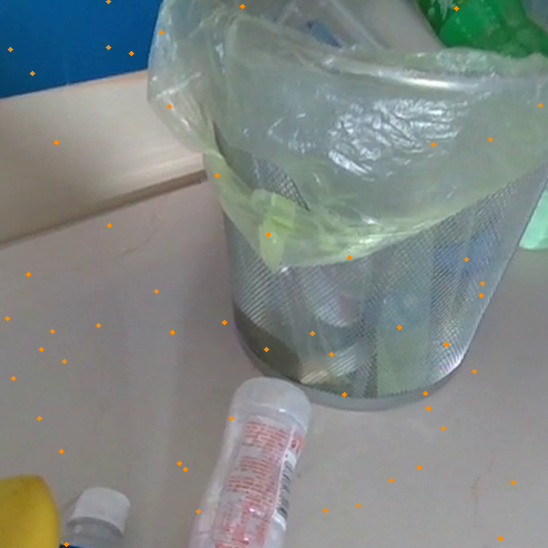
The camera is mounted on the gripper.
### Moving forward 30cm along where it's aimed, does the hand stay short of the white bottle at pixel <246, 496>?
No

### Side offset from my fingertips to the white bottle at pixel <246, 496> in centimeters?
5.2cm to the left, roughly.

